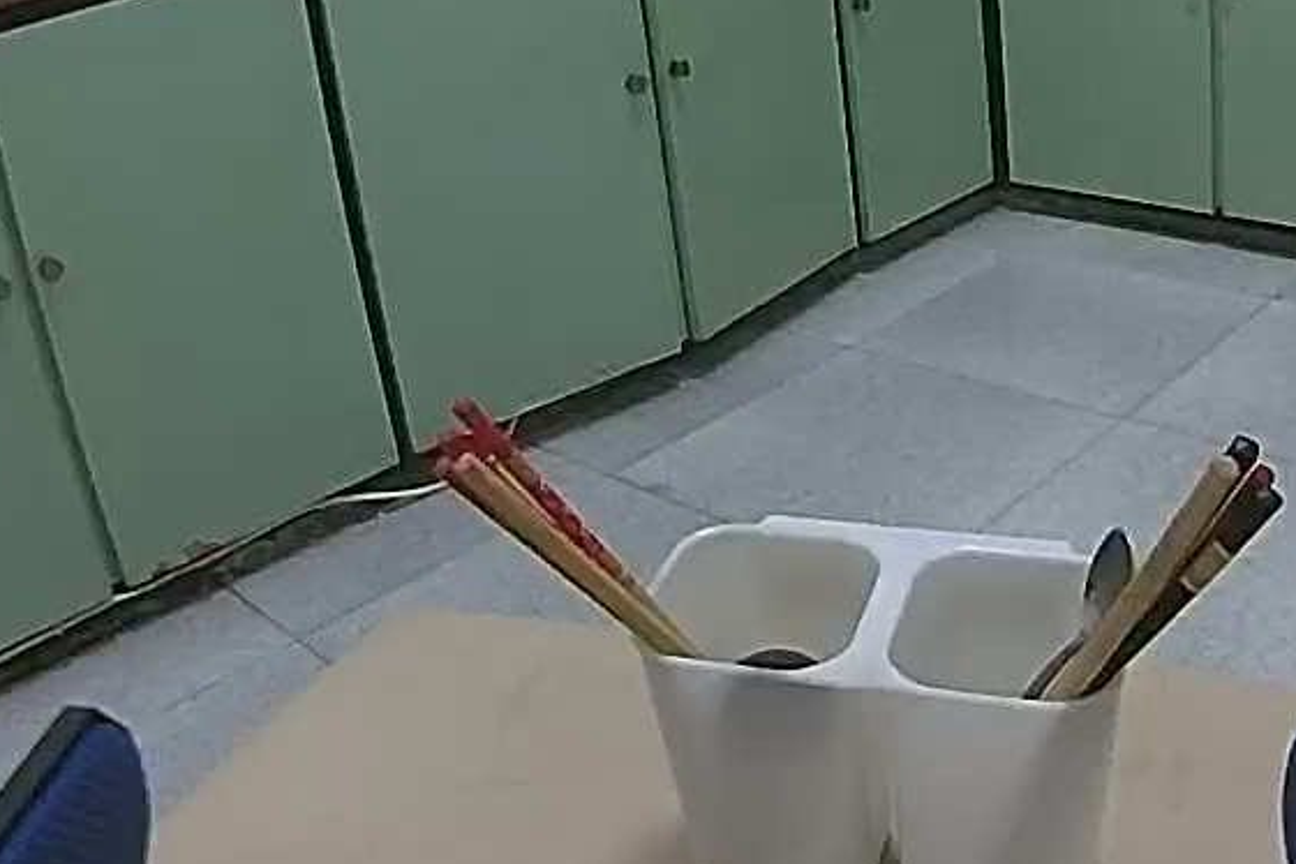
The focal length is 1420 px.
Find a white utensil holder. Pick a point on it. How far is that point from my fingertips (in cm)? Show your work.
Where the fingertips would meet: at (724, 699), depth: about 12.9 cm
White utensil holder: at (913, 740), depth: about 41.0 cm
Forward = object depth - fingertip depth = 41.0 - 12.9 = 28.1 cm
Right of the fingertips: about 5.9 cm
Down from the fingertips: about 9.3 cm
Total distance = sqrt(forward^2 + right^2 + down^2) = sqrt(28.1^2 + 5.9^2 + 9.3^2) = 30.2 cm
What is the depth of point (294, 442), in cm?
174.8
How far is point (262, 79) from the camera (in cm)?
162.6
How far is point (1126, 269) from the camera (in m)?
2.377
